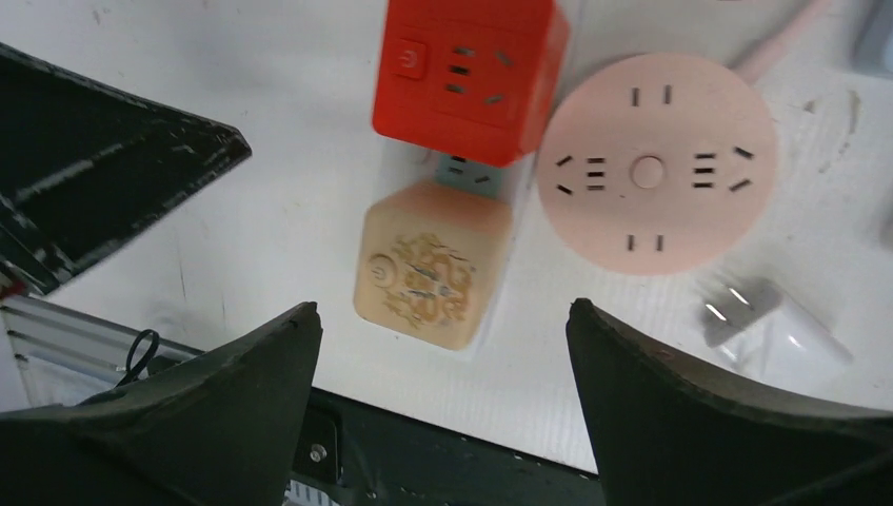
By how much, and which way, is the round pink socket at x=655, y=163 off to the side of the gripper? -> Right by 9.2 centimetres
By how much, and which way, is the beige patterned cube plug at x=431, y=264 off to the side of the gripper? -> Left by 0.7 centimetres
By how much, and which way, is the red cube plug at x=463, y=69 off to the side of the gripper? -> Right by 0.5 centimetres
